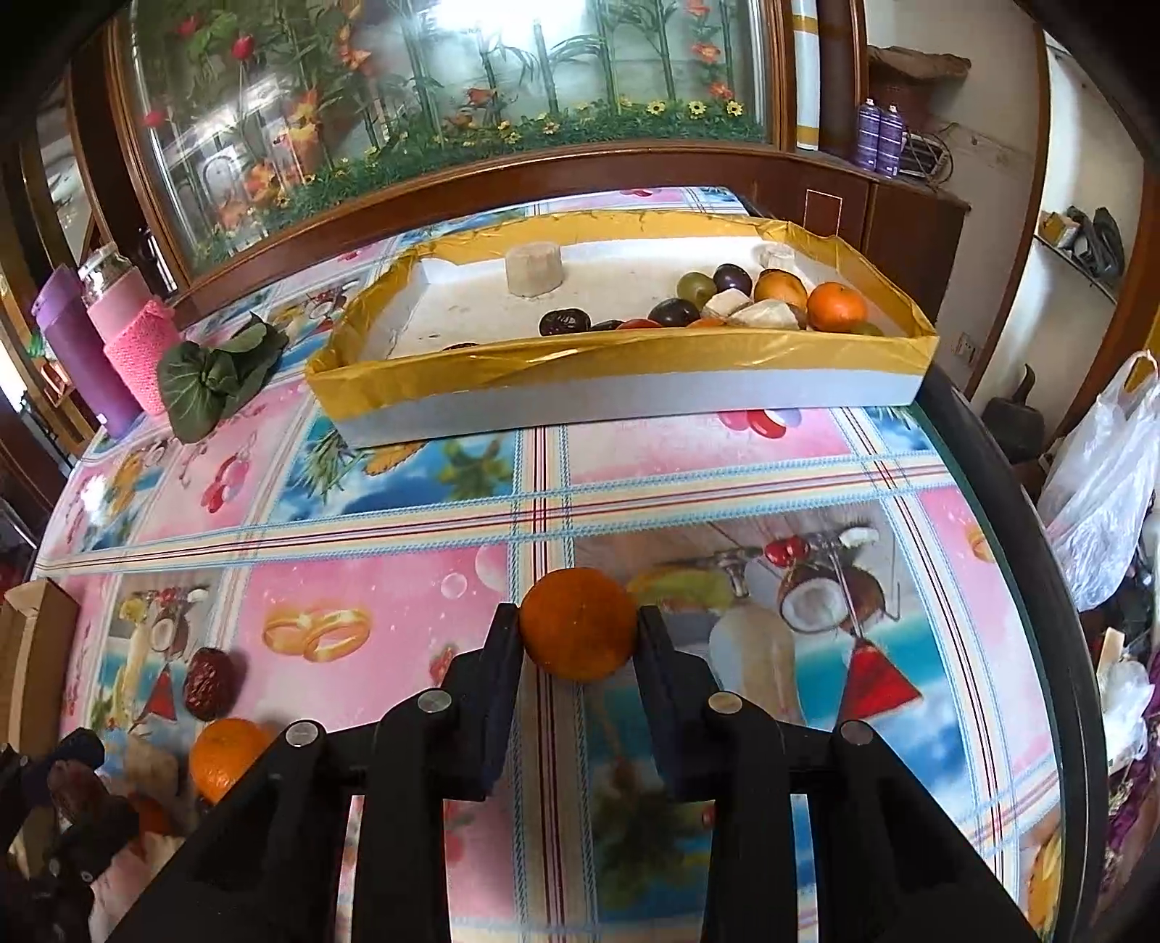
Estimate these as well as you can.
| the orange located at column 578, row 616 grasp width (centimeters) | 3.1 |
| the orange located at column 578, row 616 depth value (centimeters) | 11.1 |
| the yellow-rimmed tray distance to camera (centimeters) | 16.2 |
